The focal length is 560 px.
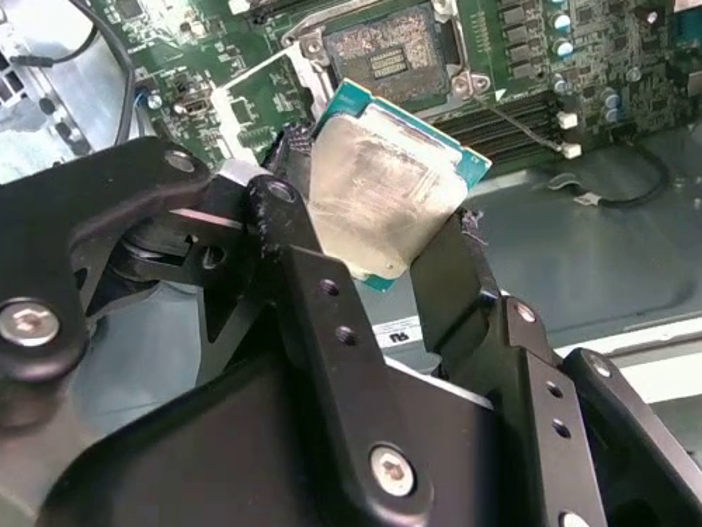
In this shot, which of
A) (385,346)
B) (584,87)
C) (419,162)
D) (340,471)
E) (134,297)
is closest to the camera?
(340,471)

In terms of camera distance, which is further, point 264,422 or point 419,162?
point 419,162

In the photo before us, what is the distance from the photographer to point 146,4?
0.922ft

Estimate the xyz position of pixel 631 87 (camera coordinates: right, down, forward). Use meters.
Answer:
(0.159, -0.099, 0.312)

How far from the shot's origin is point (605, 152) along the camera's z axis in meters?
0.333

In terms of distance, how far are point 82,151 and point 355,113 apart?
10.64 inches

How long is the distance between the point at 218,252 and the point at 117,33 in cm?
24.0

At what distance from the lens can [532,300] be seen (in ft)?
0.883

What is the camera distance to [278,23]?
0.288 meters

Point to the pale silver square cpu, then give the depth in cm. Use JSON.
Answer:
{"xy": [388, 186], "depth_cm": 14.5}

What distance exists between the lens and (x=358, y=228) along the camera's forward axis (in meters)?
0.153

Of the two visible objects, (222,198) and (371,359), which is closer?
(371,359)

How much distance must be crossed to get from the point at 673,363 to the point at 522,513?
0.639ft

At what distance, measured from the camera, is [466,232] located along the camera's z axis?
0.146 meters

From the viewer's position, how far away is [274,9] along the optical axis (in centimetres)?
28.0

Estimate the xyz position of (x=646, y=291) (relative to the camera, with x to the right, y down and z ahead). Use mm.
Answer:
(130, 12, 249)

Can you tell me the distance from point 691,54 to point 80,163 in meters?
0.323

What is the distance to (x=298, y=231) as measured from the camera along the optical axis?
0.103m
